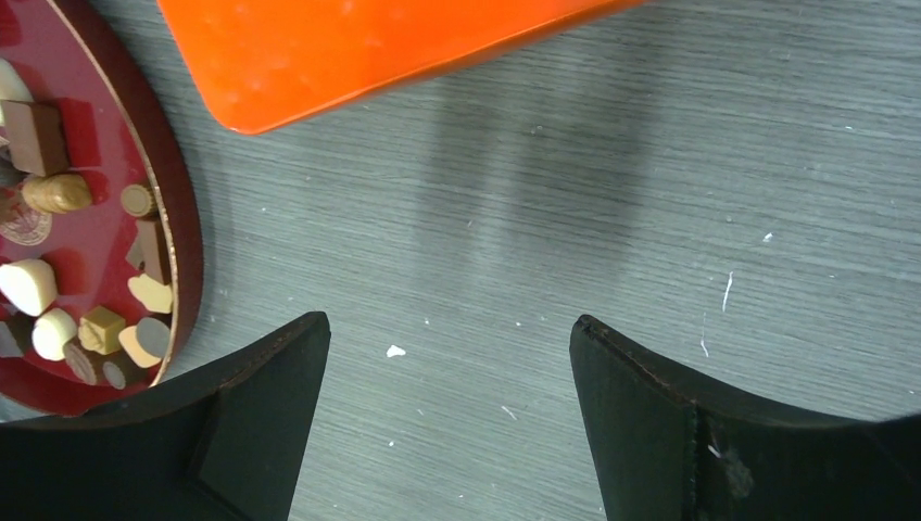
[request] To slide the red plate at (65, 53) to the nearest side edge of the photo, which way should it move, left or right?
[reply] Left
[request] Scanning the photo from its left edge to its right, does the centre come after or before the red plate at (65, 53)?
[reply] After
